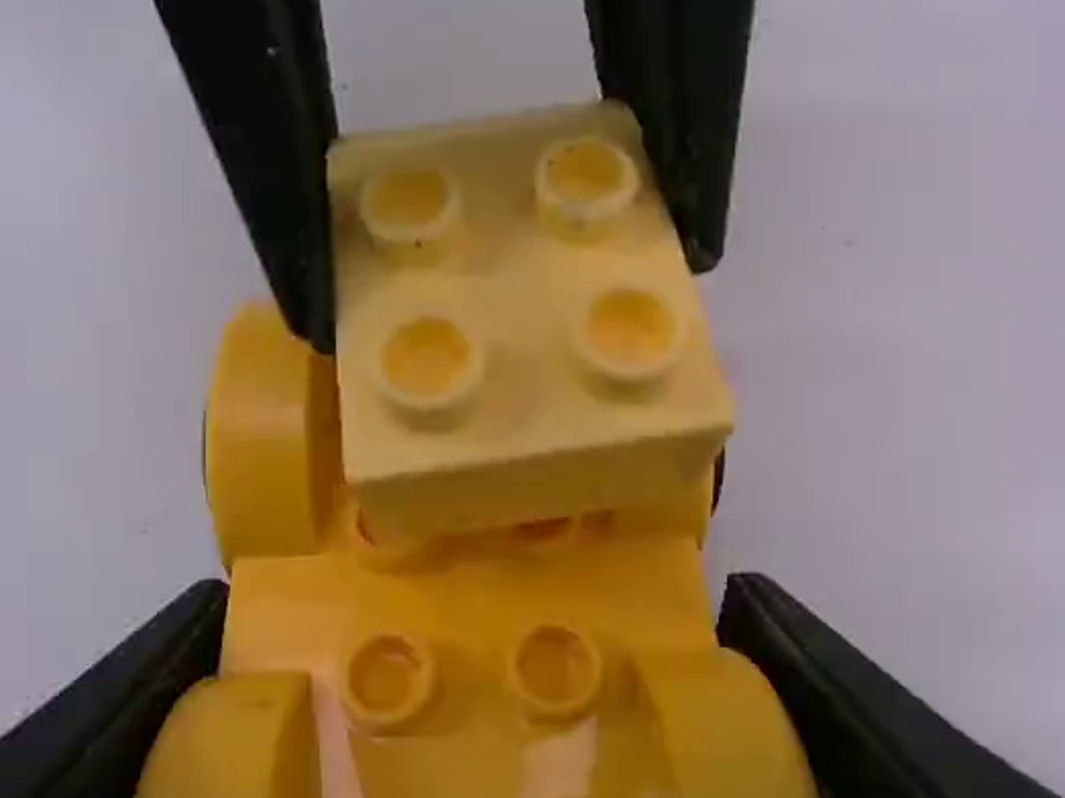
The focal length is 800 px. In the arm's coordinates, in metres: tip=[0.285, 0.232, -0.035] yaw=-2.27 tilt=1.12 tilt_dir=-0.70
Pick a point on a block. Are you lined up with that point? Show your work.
Block: at (524, 312)
Going straight down, the gripper lands at: (490, 623)
Error right in the image ≈ 0.005 m
Error up in the image ≈ 0.013 m
Image right, in the arm's axes = (cos(yaw), sin(yaw)) = (cos(-2.27), sin(-2.27)) = (-0.644, -0.765)
Image up, in the arm's axes = (-sin(yaw), cos(yaw)) = (0.765, -0.644)
Move = error right * image right + error up * image up = 0.005 * (-0.644, -0.765) + 0.013 * (0.765, -0.644) = (0.007, -0.012) m
Target = tip + move = (0.285, 0.232) + (0.007, -0.012) = (0.292, 0.220) m
Length of the move = sqrt(0.007^2 + (-0.012)^2) = 0.014 m
Lined up (within 0.02 m)? 0.014 < 0.02, so yes
